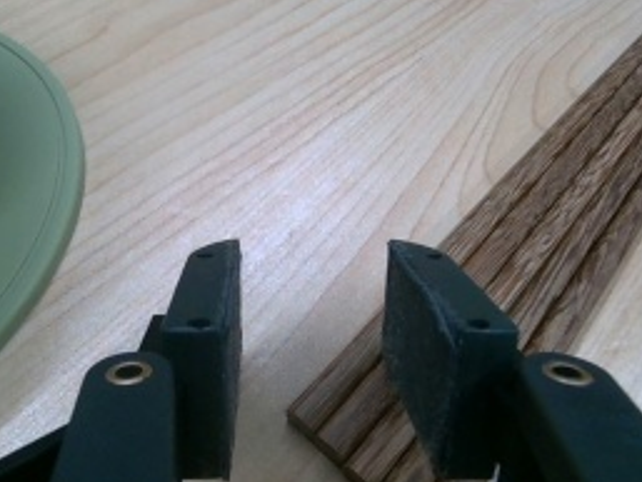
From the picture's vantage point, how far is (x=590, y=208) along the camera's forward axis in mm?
150

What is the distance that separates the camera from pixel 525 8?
0.21 m

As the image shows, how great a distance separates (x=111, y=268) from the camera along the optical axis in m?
0.12

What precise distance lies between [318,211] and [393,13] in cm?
9.5

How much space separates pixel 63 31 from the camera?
17.2 centimetres

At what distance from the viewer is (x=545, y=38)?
19.7 centimetres

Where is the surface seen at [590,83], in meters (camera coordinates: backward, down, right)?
(-0.185, -0.050, 0.085)

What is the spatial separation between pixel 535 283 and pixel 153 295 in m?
0.09

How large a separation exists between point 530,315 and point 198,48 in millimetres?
126

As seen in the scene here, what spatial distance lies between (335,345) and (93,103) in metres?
0.10

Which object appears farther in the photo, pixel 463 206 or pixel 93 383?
pixel 463 206

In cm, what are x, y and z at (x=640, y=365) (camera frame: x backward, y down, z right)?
(-12.6, 2.8, 7.0)

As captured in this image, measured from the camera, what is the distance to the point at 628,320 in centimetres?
13.3

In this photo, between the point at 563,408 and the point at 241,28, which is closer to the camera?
the point at 563,408

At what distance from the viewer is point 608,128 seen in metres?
0.17

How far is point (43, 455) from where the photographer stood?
59mm

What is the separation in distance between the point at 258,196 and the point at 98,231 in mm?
41

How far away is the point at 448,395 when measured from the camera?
0.07m

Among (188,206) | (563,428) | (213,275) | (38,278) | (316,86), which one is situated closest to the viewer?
(563,428)

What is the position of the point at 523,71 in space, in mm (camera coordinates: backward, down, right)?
(-184, -55, 64)

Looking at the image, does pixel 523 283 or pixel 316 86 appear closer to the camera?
pixel 523 283

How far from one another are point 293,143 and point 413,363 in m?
0.09

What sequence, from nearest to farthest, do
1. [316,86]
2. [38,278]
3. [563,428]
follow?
[563,428] → [38,278] → [316,86]
